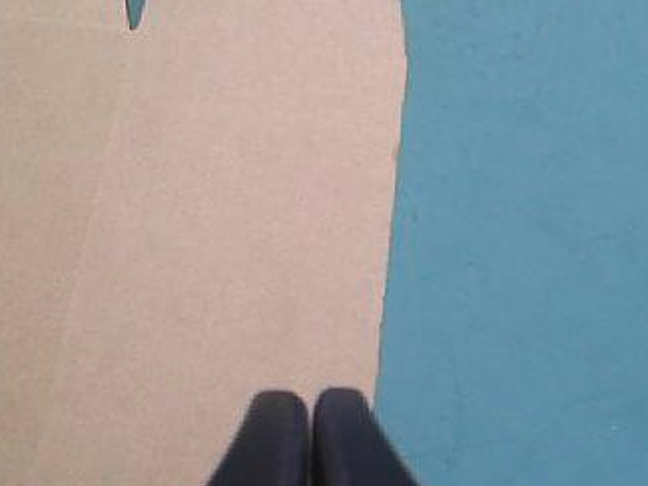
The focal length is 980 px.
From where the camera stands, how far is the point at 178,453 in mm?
303

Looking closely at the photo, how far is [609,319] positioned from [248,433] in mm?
243

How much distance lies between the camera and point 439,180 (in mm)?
340

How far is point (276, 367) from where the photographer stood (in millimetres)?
314

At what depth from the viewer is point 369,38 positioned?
359 millimetres

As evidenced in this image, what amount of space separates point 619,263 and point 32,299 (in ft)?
0.635

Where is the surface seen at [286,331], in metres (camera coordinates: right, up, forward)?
(-0.012, -0.029, 0.318)

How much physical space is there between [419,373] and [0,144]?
6.36 inches

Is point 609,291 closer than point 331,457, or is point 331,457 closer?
point 331,457

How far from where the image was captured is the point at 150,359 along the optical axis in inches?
12.30

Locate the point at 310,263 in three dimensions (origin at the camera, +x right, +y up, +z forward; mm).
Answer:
(-5, -7, 327)

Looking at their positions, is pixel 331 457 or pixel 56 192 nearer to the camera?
pixel 331 457

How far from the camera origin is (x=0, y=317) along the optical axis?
31.5 cm

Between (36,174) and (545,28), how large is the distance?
19.1 cm

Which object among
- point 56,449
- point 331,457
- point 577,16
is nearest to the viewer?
point 331,457

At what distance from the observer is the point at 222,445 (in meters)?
0.305

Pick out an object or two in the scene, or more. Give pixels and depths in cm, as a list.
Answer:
- box [264,90]: 34.9 cm

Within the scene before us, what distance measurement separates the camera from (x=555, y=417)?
0.314 metres
